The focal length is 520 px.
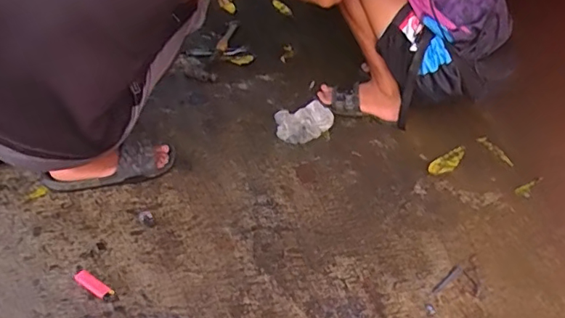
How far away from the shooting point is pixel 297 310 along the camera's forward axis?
895 mm

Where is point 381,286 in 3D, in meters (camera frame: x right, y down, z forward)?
(0.185, 0.238, 0.963)

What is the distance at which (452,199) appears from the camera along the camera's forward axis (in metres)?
1.179

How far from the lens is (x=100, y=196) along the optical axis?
104.5cm

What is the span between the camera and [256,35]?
162.7cm

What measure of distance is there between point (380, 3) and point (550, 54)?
1010mm

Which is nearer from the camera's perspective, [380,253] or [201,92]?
[380,253]

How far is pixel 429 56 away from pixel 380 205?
0.356 meters

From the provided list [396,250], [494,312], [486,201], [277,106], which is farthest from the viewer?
[277,106]

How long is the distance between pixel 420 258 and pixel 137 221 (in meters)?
0.565

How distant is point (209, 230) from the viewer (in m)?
1.016

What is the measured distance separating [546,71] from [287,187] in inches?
44.09

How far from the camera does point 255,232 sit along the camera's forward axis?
3.353ft

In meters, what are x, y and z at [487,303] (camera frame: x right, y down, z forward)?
(0.381, 0.269, 0.958)

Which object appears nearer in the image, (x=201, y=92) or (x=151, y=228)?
(x=151, y=228)

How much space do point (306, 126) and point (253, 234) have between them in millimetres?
379

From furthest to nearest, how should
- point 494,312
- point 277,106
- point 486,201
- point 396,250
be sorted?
point 277,106, point 486,201, point 396,250, point 494,312

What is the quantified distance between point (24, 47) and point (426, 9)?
815 mm

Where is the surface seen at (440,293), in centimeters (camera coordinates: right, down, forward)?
(29.5, 25.1, 96.2)

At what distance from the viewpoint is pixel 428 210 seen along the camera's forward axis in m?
1.139

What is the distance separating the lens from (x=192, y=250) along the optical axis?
3.174 ft

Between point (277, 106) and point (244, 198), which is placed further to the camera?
point (277, 106)

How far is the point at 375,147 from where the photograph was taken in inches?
50.86
